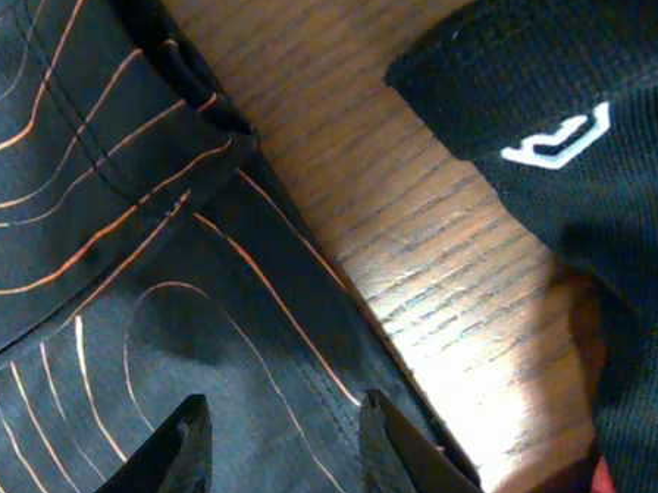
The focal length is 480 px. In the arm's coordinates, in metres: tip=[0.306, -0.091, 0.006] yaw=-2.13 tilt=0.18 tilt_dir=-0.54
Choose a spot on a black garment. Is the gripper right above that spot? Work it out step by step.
Black garment: pixel (644, 212)
Where the gripper would land: (281, 384)
Error right in the image ≈ 0.062 m
Error up in the image ≈ 0.045 m
Image right, in the arm's axes = (cos(yaw), sin(yaw)) = (cos(-2.13), sin(-2.13)) = (-0.531, -0.848)
Image up, in the arm's axes = (-sin(yaw), cos(yaw)) = (0.848, -0.531)
Move = error right × image right + error up × image up = 0.062 × (-0.531, -0.848) + 0.045 × (0.848, -0.531) = (0.005, -0.076) m
Goal = tip + move = (0.306, -0.091) + (0.005, -0.076) = (0.311, -0.167) m
Length of the move = √(0.005² + (-0.076)²) = 0.076 m
Lined up (within 0.02 m)? 0.076 ≥ 0.02, so no
